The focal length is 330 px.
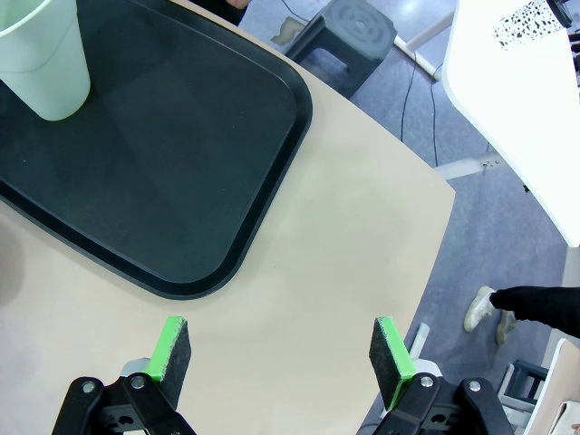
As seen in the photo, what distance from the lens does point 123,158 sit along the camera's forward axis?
27.2cm

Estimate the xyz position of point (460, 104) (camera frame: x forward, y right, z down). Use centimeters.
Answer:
(44.5, 26.8, -19.1)

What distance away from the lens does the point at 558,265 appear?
2094 mm

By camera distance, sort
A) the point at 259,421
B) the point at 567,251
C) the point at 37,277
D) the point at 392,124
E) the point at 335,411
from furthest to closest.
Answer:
the point at 567,251
the point at 392,124
the point at 335,411
the point at 259,421
the point at 37,277

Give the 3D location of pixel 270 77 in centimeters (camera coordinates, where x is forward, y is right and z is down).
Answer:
(32.7, -2.2, -15.9)

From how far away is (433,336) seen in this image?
1.482m

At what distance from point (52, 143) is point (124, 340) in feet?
0.656

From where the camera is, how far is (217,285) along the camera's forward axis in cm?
28.4

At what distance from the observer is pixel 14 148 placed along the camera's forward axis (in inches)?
9.07

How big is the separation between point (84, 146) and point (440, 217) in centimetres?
42.4

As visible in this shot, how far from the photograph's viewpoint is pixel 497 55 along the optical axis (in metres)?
0.504

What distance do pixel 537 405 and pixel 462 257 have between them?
95.2cm

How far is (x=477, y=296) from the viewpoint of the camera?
160.1cm

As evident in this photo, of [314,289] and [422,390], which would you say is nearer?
[422,390]

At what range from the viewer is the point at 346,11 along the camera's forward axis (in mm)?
921

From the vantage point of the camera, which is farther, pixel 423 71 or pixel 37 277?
pixel 423 71

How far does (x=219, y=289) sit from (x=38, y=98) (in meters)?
0.240
